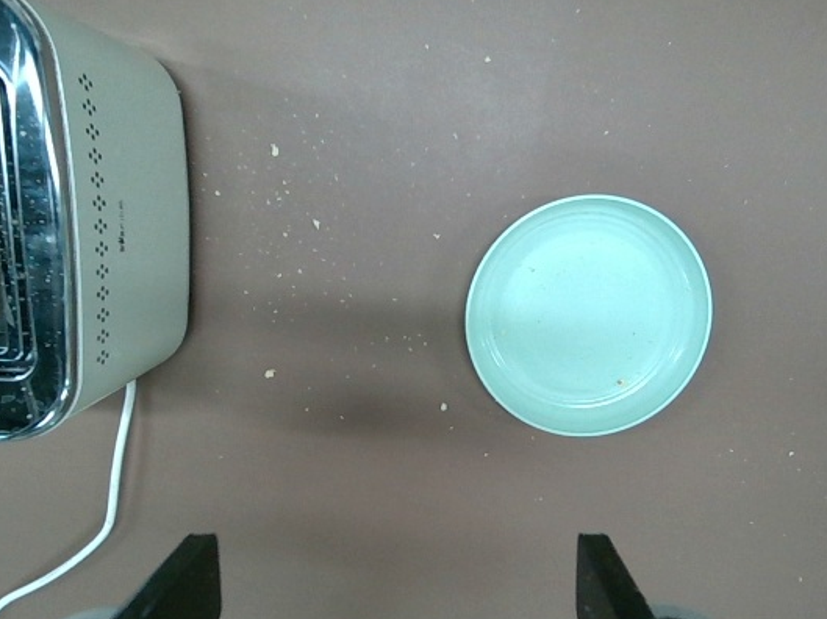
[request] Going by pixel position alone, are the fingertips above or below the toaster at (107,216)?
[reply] below
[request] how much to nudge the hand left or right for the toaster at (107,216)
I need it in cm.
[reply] left 18.5
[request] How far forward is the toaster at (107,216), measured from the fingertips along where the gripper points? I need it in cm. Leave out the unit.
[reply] 20.0
